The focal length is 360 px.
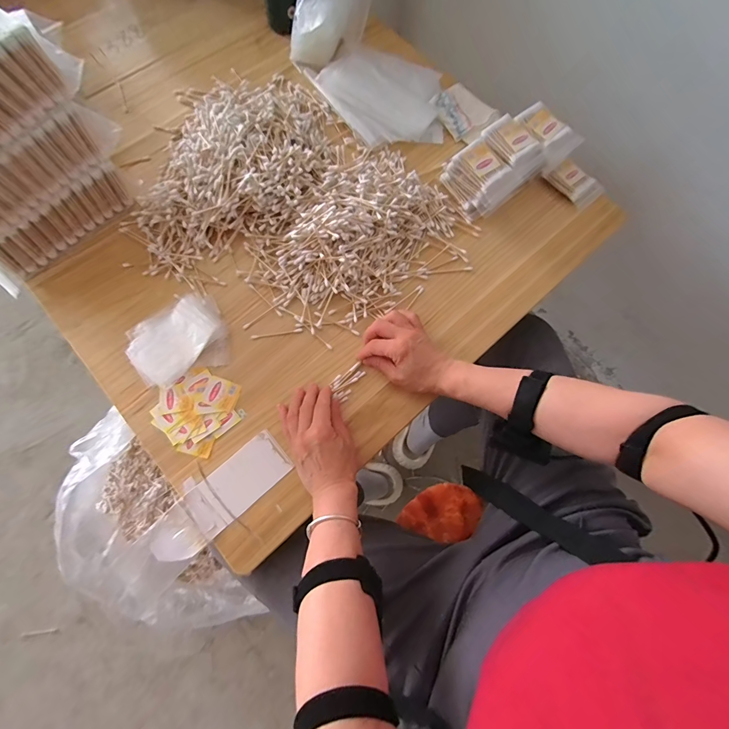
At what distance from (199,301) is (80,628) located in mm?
853

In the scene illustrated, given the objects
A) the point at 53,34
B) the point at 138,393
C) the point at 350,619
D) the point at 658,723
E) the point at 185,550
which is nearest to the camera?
the point at 658,723

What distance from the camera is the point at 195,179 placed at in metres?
0.493

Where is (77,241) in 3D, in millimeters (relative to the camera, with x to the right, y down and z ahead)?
(-414, -177, 515)

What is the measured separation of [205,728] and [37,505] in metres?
0.626

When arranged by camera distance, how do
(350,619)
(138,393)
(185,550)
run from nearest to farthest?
1. (350,619)
2. (185,550)
3. (138,393)

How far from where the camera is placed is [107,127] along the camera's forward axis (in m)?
0.448

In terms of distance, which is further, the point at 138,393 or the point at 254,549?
the point at 138,393

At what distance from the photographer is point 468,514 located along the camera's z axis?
0.486 m

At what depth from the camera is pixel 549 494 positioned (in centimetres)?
42.7

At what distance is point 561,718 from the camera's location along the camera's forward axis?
0.186 meters

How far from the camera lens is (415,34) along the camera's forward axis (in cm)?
68.9

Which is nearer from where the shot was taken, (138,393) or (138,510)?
(138,393)

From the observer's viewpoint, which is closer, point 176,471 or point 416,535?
point 176,471

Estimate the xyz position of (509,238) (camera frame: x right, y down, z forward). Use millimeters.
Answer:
(217, -189, 534)

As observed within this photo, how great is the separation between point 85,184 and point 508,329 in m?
0.603

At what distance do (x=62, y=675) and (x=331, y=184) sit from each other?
1168 millimetres

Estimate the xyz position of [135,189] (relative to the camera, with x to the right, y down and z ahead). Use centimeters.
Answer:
(-33.1, -25.4, 51.7)

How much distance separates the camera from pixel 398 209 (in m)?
0.512

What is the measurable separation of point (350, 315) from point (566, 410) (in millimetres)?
280

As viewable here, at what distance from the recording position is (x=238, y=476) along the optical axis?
1.413ft

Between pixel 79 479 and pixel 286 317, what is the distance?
50.1 centimetres

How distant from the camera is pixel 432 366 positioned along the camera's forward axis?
1.385ft
